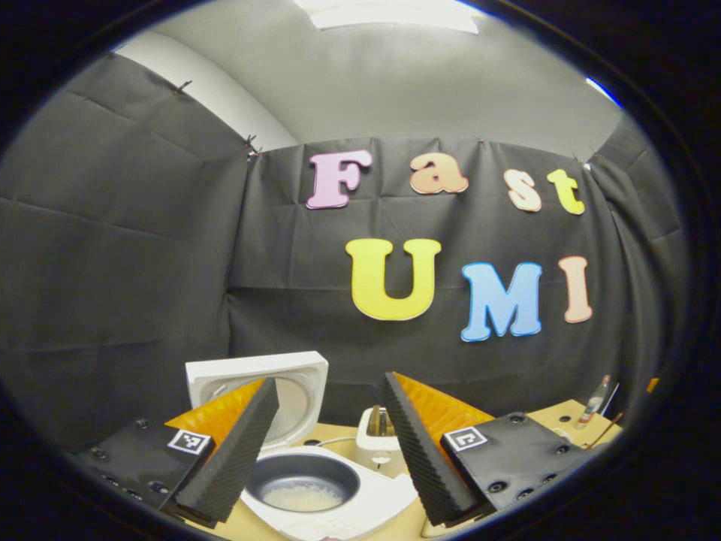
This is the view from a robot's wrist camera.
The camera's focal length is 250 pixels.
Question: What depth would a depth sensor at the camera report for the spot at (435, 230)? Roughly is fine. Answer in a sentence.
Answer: Along the camera's viewing axis, the spot at (435, 230) is 88 centimeters out.

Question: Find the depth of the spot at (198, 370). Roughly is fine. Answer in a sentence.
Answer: Relative to the camera, the spot at (198, 370) sits at a depth of 25 centimeters.

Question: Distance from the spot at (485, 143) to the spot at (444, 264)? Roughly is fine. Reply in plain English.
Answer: Straight-line distance, the spot at (444, 264) to the spot at (485, 143): 78 centimeters.

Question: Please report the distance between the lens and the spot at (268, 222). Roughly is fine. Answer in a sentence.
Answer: The spot at (268, 222) has a depth from the camera of 103 centimeters.

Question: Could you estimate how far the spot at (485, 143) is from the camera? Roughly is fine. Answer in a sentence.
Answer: The range from the camera to the spot at (485, 143) is 94 centimeters.

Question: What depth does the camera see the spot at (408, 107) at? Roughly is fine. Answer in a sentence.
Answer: The spot at (408, 107) sits 201 centimeters from the camera.

